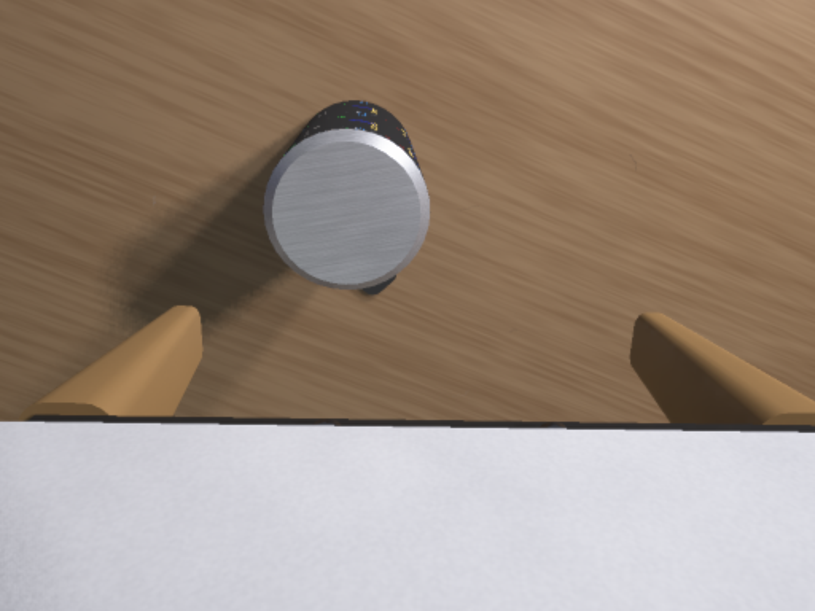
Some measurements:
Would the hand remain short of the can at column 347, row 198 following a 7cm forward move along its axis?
yes
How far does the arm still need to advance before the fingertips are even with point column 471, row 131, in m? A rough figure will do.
Along the tool axis, point column 471, row 131 sits beyond the tool tip by 0.23m.
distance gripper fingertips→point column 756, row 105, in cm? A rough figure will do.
The distance separating point column 756, row 105 from the fingertips is 31cm.
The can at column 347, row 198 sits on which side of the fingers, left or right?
The side of the gripper that the can at column 347, row 198 is on is the left.
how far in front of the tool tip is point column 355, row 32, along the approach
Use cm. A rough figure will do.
Counting only the direction the gripper points, point column 355, row 32 is ahead of the jaw tips by 22cm.
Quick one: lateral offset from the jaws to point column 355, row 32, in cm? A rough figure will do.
Laterally, point column 355, row 32 lies away from the gripper tips by 2cm left.
